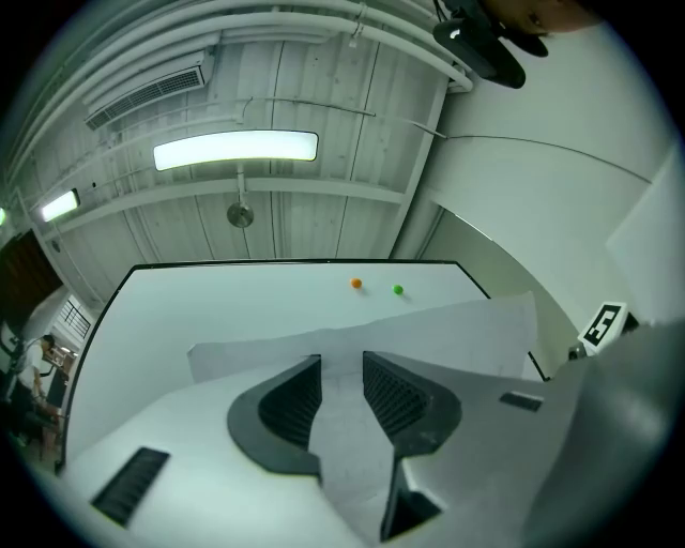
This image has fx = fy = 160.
> Judging from the image, how far is pixel (422, 284) from the green magnet at (398, 288)?
roughly 11.7 centimetres
> So is the green magnet at (398, 288) further from the camera than 60 centimetres, would you say? Yes or no?
no
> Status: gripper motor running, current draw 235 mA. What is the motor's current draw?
The motor's current draw is 235 mA.
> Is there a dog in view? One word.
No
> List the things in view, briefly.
Gripper fingers, whiteboard, pale sheet, small colored dots, ceiling lights, pipes, a person
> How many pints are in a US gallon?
Eight pints
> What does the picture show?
A fisheye view past a gripper's dark fingers shows a whiteboard with two small round colored objects on it, a large pale sheet in front, and a white ceiling with lights above.
